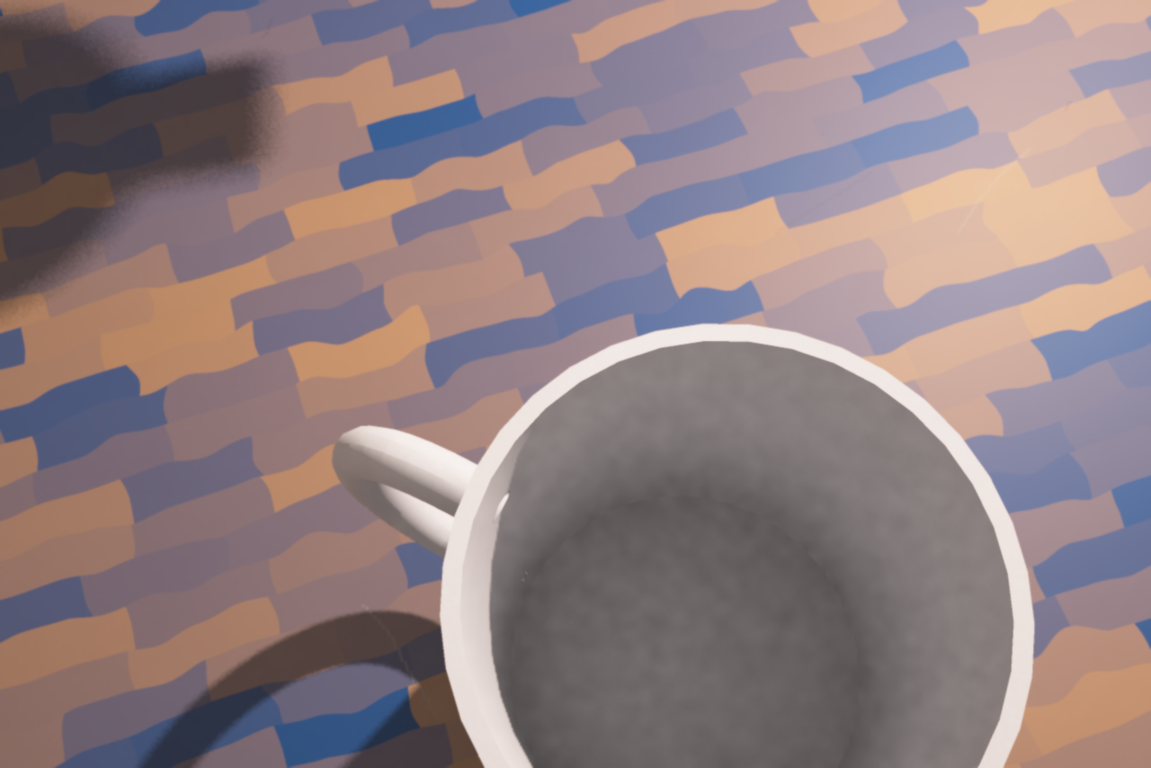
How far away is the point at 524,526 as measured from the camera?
0.722 ft

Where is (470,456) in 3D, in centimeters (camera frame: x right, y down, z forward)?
(-2.7, 1.9, 28.5)

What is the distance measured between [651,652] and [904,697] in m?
0.065

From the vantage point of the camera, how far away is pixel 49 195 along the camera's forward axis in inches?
12.38

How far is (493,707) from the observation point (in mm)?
190

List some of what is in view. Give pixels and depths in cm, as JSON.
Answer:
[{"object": "mug", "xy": [718, 565], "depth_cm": 26.9}]

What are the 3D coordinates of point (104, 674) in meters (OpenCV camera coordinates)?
(-0.116, 0.071, 0.267)

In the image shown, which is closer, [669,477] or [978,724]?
[978,724]

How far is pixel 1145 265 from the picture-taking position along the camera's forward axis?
0.300m

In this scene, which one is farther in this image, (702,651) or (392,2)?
(392,2)

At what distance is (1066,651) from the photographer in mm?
264

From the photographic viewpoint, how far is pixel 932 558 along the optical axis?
0.198m

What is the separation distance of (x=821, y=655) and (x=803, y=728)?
0.018m

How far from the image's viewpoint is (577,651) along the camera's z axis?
26.3 cm

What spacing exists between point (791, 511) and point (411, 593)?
0.096 metres

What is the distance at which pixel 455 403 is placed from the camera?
0.951 ft

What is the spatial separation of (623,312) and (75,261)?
15.6 centimetres

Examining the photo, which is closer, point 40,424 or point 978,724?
point 978,724
